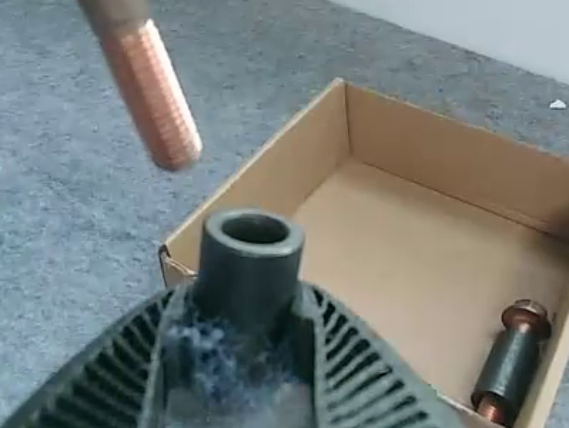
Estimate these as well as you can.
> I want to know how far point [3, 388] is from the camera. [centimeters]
27.5 centimeters.
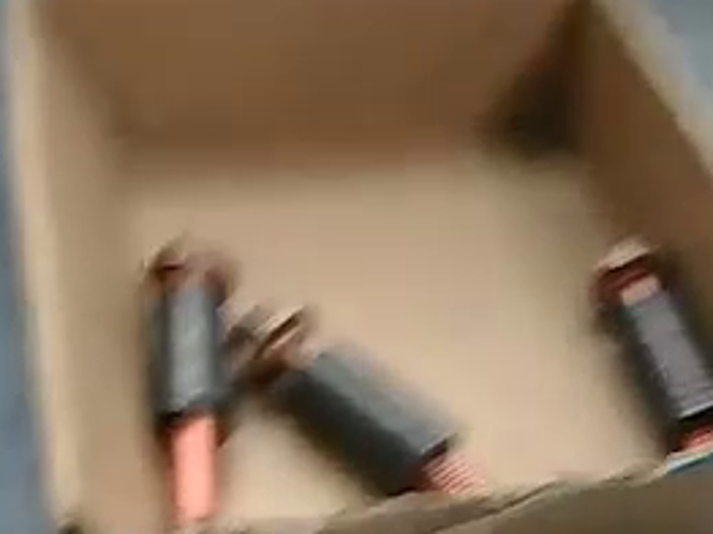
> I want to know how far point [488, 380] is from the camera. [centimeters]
28.8 centimeters.
